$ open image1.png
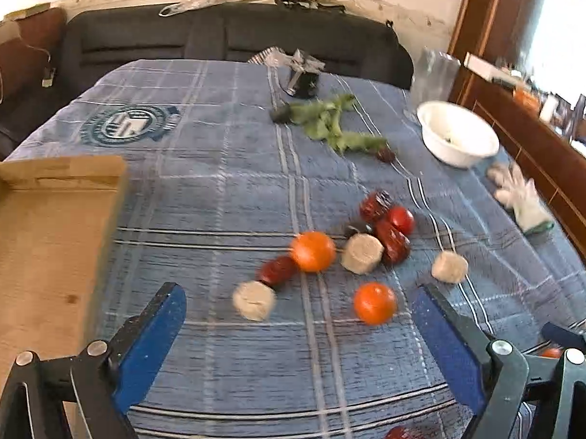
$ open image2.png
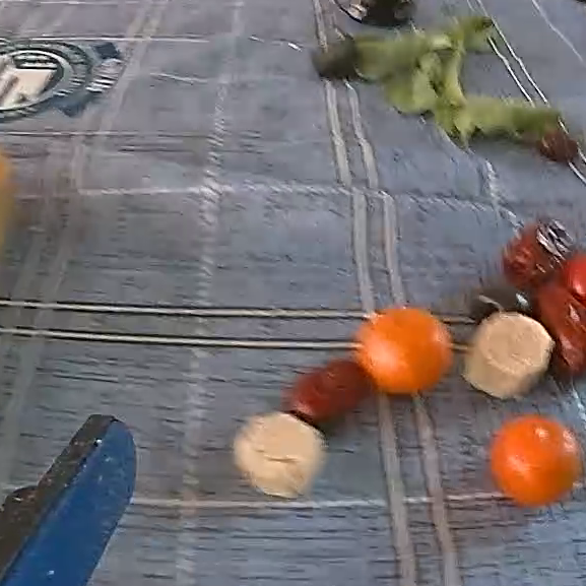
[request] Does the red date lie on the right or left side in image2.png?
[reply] right
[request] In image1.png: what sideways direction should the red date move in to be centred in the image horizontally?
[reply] left
